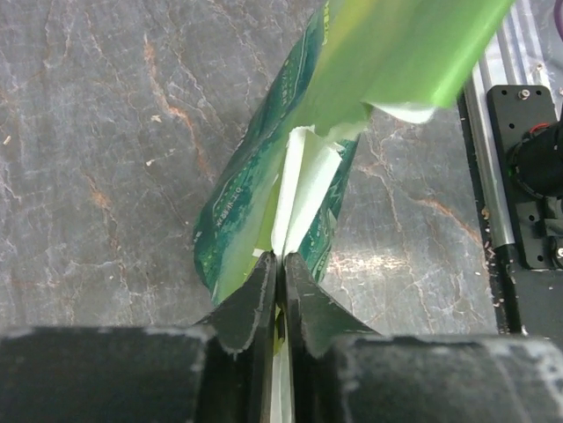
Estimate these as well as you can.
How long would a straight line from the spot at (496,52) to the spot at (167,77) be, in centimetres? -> 37.1 centimetres
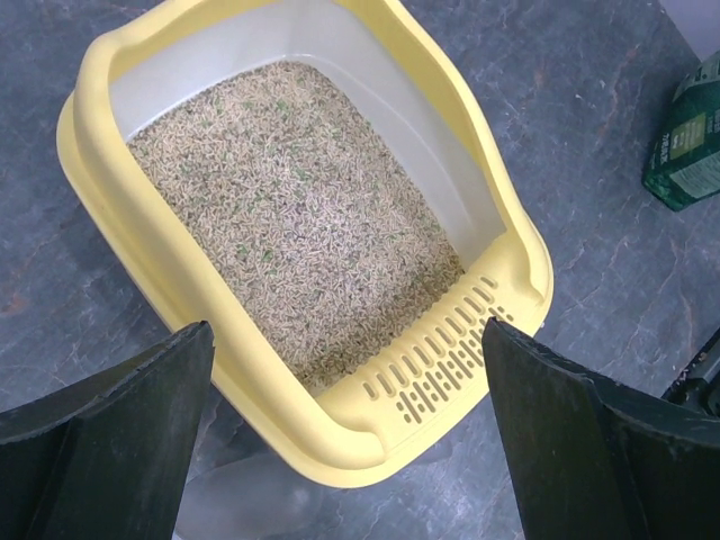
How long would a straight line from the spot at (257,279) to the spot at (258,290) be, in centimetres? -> 1.0 centimetres
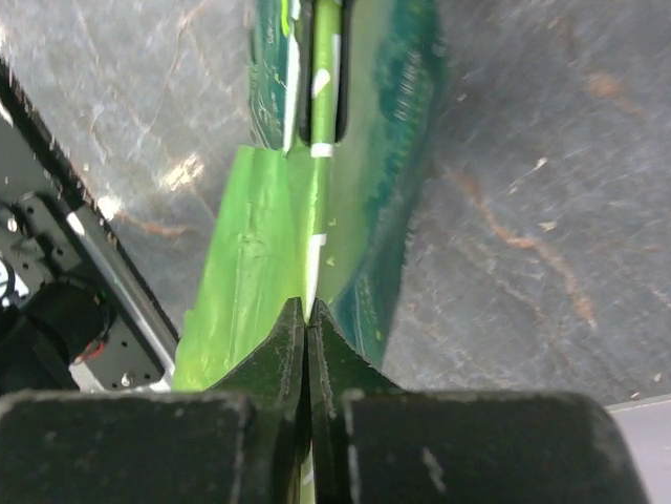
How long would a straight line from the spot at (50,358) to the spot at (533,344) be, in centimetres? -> 36.6 centimetres
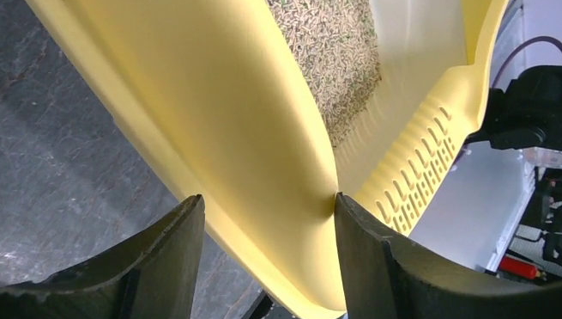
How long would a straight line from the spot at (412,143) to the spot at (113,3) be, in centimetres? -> 25.7 centimetres
